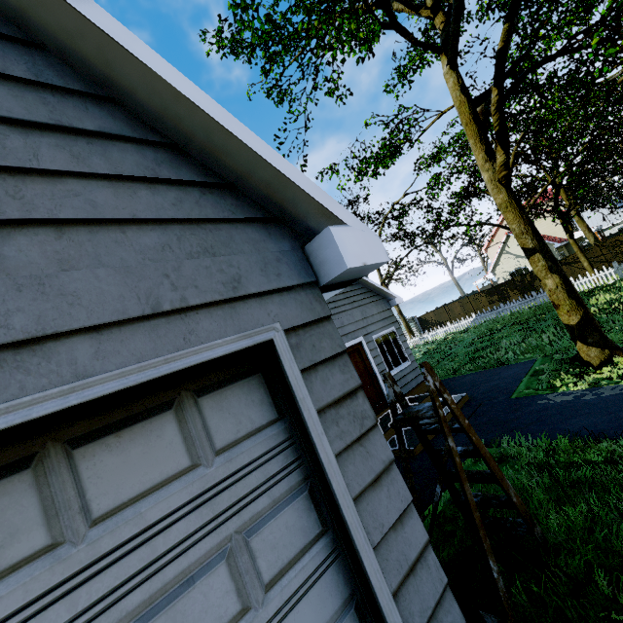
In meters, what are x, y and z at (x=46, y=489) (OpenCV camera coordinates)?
(-0.94, 0.63, 1.10)

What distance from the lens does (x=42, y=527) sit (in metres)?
1.07

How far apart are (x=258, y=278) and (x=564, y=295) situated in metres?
8.23

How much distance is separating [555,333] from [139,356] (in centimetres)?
1351

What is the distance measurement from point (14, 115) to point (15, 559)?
5.70 feet

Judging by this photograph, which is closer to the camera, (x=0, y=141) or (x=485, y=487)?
(x=0, y=141)

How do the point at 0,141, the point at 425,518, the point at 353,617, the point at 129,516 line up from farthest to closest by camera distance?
the point at 425,518
the point at 353,617
the point at 0,141
the point at 129,516

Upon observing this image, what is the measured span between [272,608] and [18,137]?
2353 millimetres

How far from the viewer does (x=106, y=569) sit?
1.12 metres

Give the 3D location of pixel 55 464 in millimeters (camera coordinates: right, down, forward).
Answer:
(-935, 561, 1140)

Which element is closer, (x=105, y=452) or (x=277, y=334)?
(x=105, y=452)

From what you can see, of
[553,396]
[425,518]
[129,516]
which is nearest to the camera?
[129,516]

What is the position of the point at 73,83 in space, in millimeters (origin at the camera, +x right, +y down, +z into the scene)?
(-1218, -1168, 1594)

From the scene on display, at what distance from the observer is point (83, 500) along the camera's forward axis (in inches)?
45.2

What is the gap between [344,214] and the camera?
2105mm

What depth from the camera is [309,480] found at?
1.71 meters

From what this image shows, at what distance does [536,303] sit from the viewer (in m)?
21.6

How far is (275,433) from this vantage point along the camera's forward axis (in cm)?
169

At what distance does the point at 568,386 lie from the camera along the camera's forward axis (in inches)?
265

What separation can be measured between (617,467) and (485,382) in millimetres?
5711

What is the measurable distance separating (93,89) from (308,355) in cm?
184

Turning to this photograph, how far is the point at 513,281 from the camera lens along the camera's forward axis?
101 ft
